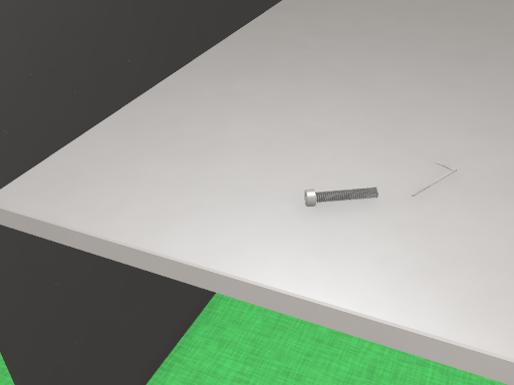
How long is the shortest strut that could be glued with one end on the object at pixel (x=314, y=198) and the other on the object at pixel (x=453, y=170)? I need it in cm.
3.9
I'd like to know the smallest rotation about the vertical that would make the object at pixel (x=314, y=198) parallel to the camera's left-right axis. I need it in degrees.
4
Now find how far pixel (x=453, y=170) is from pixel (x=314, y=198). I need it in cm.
17.4
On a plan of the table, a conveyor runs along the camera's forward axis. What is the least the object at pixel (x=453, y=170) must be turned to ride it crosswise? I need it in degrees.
39
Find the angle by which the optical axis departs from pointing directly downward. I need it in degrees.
56
